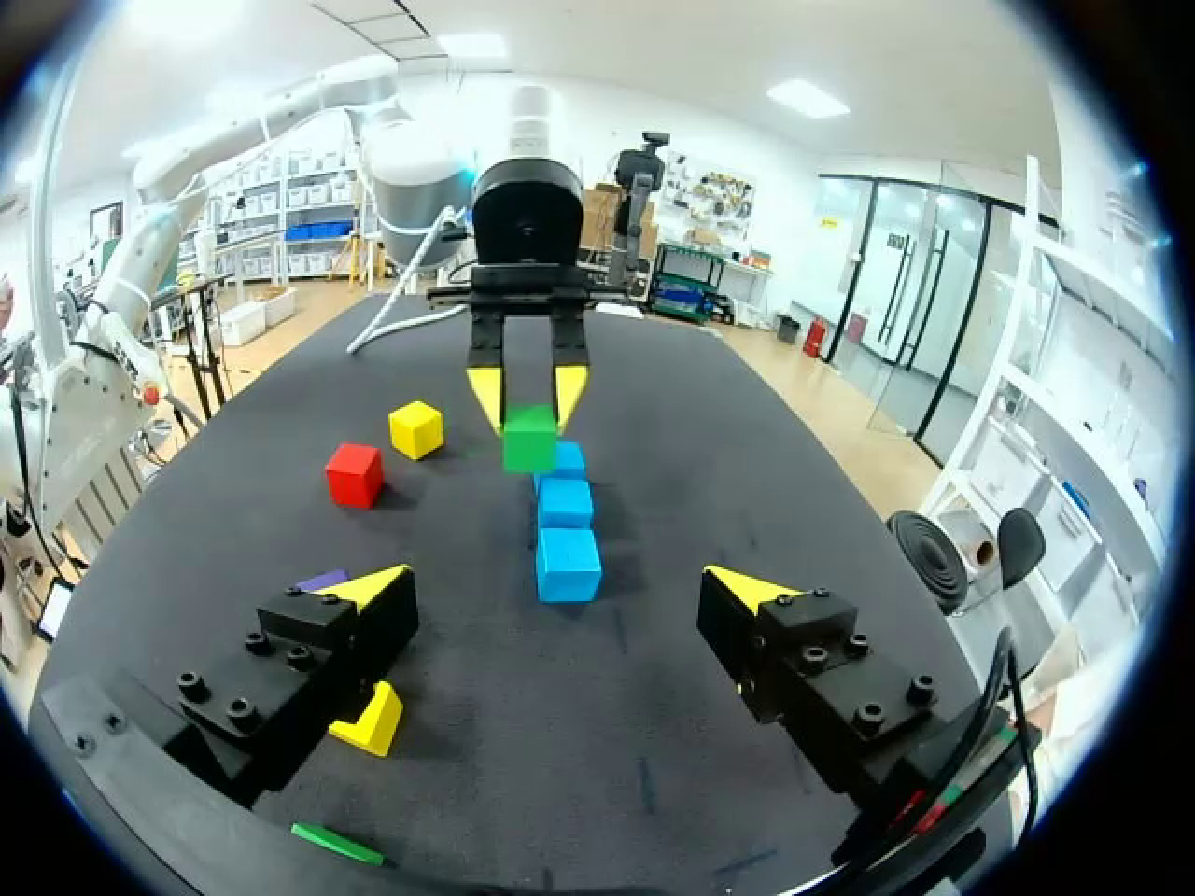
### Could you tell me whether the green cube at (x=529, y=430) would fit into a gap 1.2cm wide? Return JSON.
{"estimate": false}

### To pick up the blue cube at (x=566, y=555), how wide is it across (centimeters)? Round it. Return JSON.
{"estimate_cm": 3}

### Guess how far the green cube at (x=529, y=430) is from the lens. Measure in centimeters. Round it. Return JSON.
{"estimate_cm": 22}

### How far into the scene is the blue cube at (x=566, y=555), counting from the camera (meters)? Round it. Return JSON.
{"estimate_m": 0.20}

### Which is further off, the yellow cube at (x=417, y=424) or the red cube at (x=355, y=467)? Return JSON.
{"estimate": "yellow cube"}

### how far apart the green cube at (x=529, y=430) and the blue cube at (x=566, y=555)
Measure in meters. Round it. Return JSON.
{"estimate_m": 0.07}

